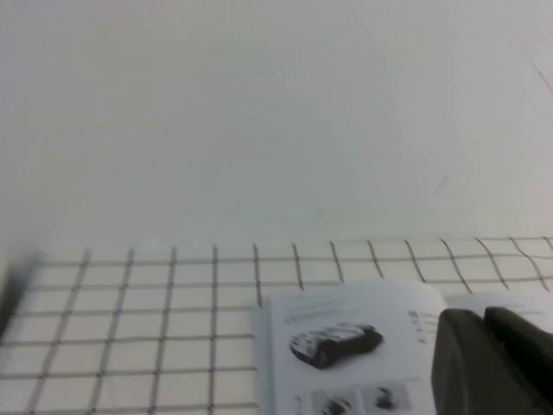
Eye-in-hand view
[request] The spot at [448, 355] is it farther from camera than the point seen at [346, 347]? (yes/no)
[reply] no
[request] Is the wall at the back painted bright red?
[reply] No, it's pale grey or white.
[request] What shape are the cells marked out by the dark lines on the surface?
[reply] Roughly square or rectangular.
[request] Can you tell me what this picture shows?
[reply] White printed sheets or packaging with dark pictures lie on a pale surface marked with a dark grid, with a plain pale wall behind and a dark gripper-like part at the lower right.
